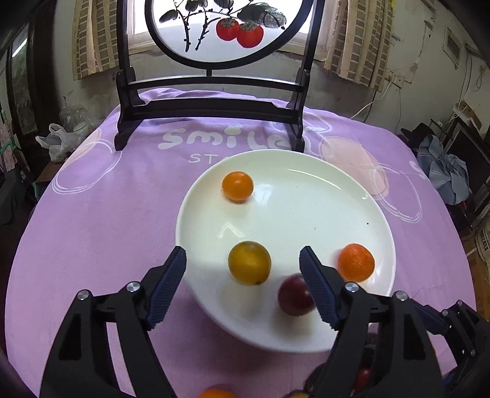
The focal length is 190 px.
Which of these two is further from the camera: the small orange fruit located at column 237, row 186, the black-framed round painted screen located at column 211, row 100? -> the black-framed round painted screen
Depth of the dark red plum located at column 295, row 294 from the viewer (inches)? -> 5.2 inches
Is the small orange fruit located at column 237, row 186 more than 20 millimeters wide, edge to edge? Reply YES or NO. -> YES
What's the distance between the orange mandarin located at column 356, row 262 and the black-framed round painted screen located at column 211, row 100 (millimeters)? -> 344 millimeters
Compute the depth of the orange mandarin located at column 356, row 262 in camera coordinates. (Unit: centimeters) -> 15.3 centimeters
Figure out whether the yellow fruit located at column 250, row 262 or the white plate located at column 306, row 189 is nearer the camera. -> the yellow fruit
